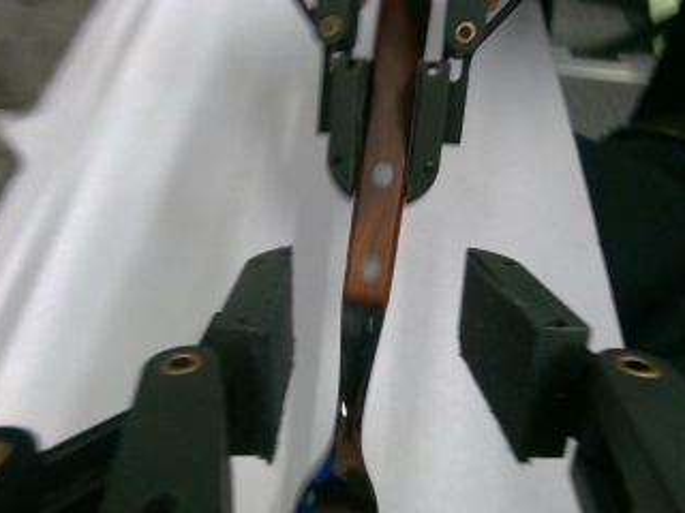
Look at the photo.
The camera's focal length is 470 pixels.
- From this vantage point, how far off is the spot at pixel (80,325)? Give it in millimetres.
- about 174 millimetres
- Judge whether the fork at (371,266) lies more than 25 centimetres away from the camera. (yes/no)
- no
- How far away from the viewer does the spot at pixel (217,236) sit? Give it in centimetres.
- about 19.5 centimetres
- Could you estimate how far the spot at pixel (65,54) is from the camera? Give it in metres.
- about 0.243 metres
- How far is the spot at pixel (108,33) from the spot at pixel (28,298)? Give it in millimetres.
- about 161 millimetres
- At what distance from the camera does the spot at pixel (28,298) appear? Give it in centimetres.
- about 17.8 centimetres
